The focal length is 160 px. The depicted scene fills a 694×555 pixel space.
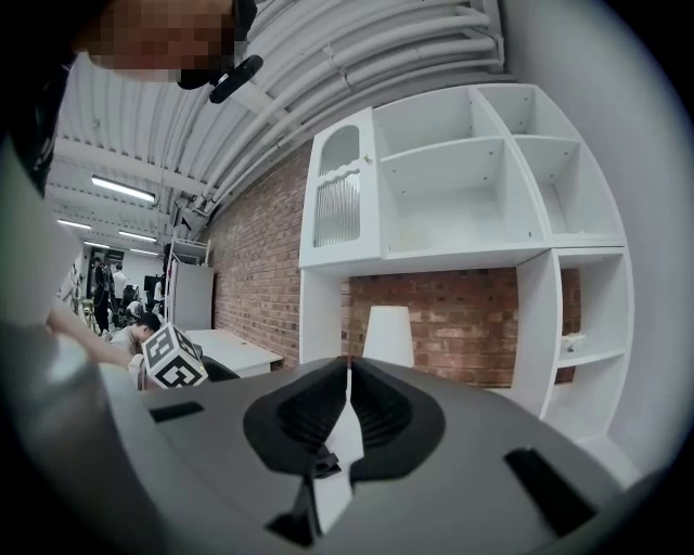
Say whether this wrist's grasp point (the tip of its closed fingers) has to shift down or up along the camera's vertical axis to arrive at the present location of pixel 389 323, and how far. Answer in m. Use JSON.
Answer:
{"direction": "down", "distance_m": 0.079}

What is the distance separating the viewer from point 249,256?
1.451 metres

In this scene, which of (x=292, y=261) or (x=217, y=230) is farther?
(x=217, y=230)

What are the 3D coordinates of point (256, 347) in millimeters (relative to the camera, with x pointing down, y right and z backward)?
(581, -757, -1175)

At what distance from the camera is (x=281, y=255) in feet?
3.818

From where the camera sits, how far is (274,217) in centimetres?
129.2

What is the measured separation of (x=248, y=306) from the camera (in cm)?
135.9

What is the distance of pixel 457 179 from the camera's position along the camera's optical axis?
0.486 m

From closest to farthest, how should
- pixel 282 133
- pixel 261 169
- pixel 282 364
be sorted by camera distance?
pixel 282 364, pixel 282 133, pixel 261 169

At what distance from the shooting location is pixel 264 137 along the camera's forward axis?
113.0 centimetres

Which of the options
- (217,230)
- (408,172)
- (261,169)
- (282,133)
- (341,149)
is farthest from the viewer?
(217,230)

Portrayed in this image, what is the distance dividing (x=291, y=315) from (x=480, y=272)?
1.056 meters

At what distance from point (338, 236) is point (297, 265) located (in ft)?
2.123

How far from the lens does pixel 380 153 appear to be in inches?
19.12

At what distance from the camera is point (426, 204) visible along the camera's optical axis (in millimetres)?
604

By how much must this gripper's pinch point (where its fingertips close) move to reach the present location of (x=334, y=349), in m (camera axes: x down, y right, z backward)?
(0.271, -0.059, -0.580)

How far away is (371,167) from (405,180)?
15.9cm

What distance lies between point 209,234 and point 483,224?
3907 mm

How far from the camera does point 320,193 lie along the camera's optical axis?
558mm

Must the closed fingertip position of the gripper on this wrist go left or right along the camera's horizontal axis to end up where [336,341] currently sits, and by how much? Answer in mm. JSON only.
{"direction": "left", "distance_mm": 50}

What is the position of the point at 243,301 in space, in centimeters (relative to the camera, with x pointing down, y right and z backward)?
(25.0, -102.9, -142.7)

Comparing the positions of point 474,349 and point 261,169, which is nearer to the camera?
point 474,349

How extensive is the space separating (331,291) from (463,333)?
1.835ft

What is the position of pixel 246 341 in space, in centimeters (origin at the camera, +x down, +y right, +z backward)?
(59.7, -93.1, -129.1)

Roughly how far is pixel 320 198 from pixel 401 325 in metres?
0.501

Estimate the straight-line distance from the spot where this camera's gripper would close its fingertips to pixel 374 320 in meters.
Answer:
0.379

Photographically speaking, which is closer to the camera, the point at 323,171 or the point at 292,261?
the point at 323,171
